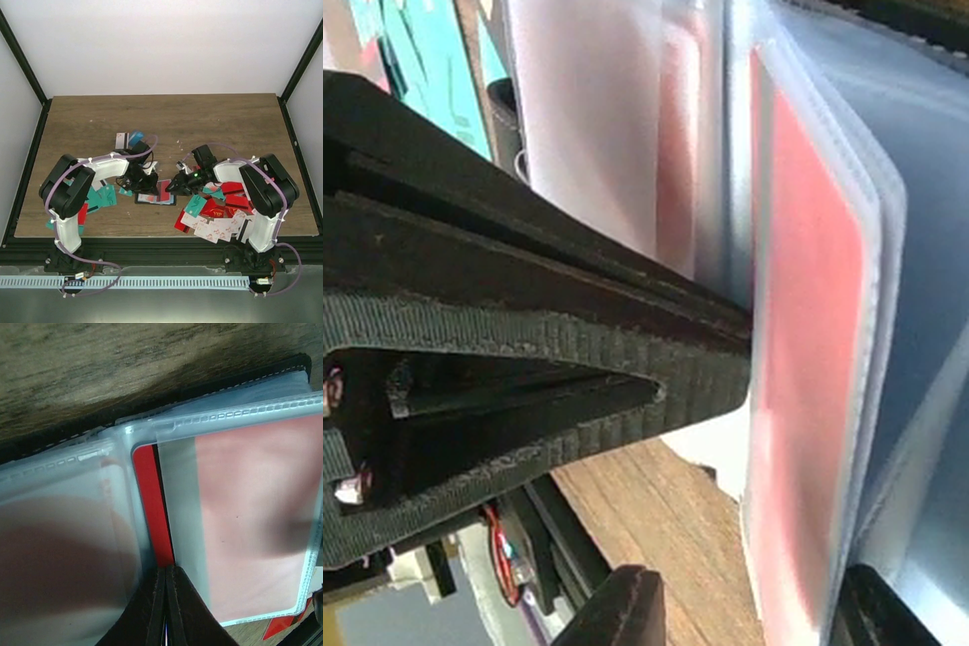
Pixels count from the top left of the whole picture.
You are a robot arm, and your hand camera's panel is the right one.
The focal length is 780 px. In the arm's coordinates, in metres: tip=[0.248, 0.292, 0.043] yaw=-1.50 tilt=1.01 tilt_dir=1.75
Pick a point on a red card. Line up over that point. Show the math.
Red card: at (814, 407)
Where the gripper would land: (822, 569)
Offset right in the image ≈ -0.004 m
Offset up in the image ≈ 0.023 m
Image right, in the arm's axes = (cos(yaw), sin(yaw)) = (cos(-1.50), sin(-1.50)) = (0.071, -0.997)
Image up, in the arm's axes = (-sin(yaw), cos(yaw)) = (0.997, 0.071)
Move = offset right · image right + offset up · image up = -0.004 · (0.071, -0.997) + 0.023 · (0.997, 0.071) = (0.023, 0.006) m
Goal = tip + move = (0.248, 0.292) + (0.023, 0.006) = (0.271, 0.298) m
Length of the move = √(0.023² + 0.006²) = 0.024 m
Lined up to begin with (within 0.02 m)? 0.024 ≥ 0.02, so no
